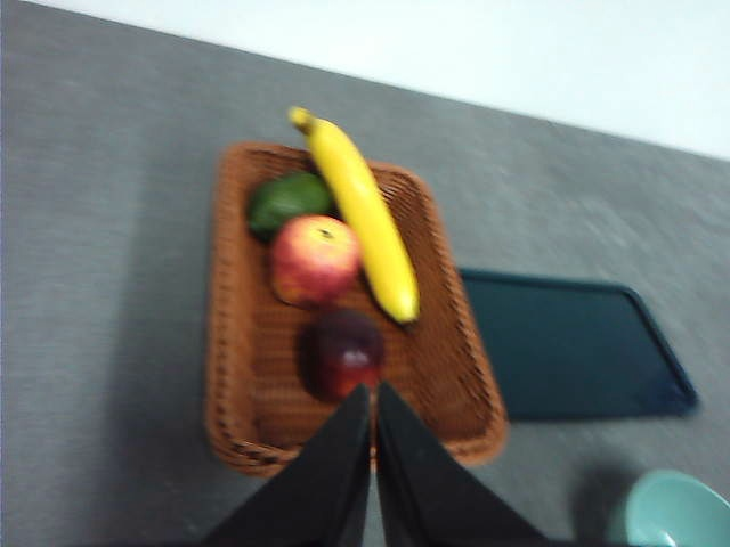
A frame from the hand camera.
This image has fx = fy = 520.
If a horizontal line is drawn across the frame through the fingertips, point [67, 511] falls below it.
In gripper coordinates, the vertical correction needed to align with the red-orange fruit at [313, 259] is 5.1 centimeters down.
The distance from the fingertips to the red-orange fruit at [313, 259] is 26.1 centimeters.
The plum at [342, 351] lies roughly 22.1 centimeters from the fingertips.
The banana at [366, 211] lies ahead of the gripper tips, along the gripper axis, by 32.4 centimeters.
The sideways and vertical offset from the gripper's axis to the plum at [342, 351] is 2.1 centimeters to the left and 9.7 centimeters down.
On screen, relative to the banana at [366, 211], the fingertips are lower.
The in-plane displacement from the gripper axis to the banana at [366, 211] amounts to 0.7 centimeters to the left and 3.2 centimeters down.
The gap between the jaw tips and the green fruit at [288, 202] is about 32.3 centimeters.
